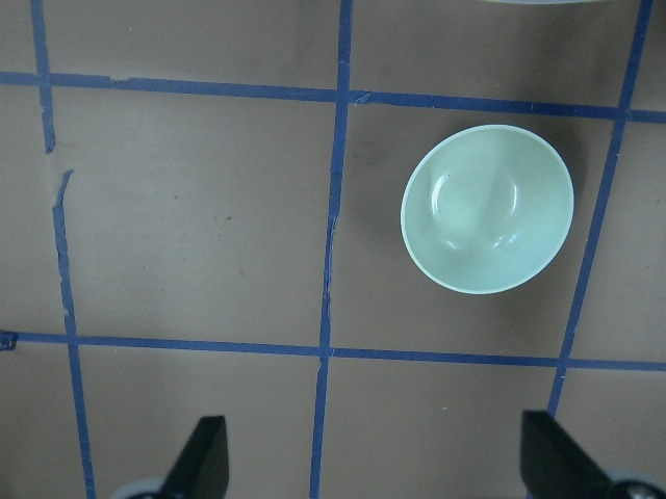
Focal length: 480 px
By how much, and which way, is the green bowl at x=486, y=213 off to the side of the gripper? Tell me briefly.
Roughly 12.2 cm right for the green bowl.
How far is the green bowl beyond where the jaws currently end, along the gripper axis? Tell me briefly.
28.0 cm forward.
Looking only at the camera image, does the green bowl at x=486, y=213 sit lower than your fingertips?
No.
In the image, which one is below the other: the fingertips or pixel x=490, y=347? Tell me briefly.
In the image, the fingertips are below pixel x=490, y=347.
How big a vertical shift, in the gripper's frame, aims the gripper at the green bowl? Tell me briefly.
The green bowl is 5.9 cm up.
